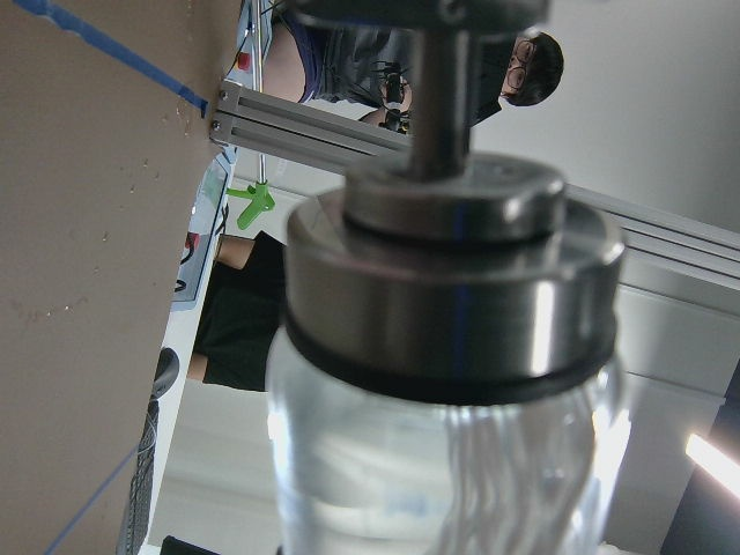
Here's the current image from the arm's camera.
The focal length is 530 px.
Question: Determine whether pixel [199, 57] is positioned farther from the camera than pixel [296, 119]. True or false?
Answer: false

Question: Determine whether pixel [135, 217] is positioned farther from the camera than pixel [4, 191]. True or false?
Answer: true

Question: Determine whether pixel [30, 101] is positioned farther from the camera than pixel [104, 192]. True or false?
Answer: false

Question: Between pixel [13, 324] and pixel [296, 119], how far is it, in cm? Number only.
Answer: 35.2

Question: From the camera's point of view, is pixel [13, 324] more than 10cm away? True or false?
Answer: true

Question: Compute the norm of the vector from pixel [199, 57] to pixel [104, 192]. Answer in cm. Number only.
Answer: 18.6

